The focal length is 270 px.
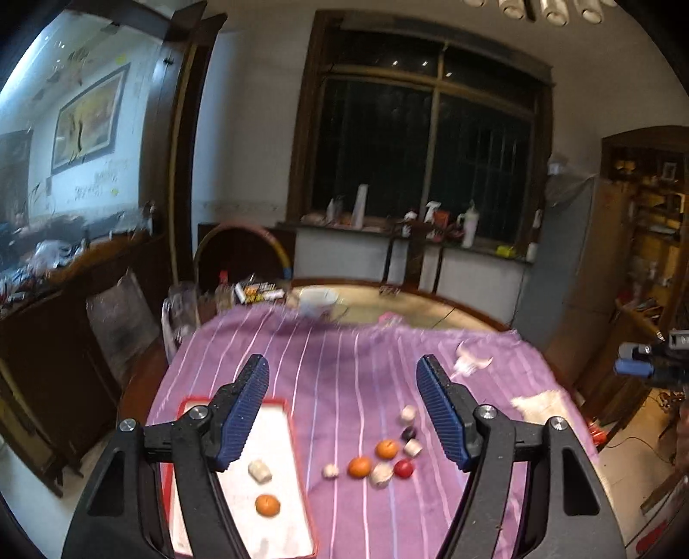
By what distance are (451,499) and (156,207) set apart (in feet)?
6.036

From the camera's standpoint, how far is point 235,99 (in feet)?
4.625

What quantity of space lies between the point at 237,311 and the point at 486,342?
70.7 centimetres

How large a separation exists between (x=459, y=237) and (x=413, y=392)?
1.468 m

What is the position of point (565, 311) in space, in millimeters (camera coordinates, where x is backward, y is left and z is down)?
(-1171, -1335, 137)

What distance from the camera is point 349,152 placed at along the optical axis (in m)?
1.645

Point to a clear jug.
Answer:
(183, 310)

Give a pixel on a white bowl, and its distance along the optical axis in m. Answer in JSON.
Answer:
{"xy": [318, 299], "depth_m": 0.681}

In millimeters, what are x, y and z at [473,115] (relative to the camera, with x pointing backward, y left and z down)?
(-1451, -952, -1264)

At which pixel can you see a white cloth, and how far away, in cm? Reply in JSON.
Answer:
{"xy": [541, 404], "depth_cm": 46.6}

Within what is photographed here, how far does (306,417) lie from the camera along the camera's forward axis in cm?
44.2

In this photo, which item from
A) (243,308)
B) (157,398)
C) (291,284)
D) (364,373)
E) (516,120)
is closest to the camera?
(157,398)

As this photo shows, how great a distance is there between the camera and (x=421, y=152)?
1.598 meters

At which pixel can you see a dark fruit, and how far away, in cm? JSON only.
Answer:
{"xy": [408, 433], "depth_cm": 41.0}

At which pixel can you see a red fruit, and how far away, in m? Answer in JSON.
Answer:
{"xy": [404, 468], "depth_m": 0.339}

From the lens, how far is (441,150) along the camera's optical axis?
1.577m

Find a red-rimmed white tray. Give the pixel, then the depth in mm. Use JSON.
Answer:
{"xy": [276, 438], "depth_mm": 389}

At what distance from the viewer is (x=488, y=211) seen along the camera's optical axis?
5.586 ft

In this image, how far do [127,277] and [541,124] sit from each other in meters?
2.622

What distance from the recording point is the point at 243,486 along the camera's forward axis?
11.43 inches

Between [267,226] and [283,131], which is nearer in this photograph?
[283,131]

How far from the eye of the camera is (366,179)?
1.697 metres

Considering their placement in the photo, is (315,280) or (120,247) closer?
(120,247)
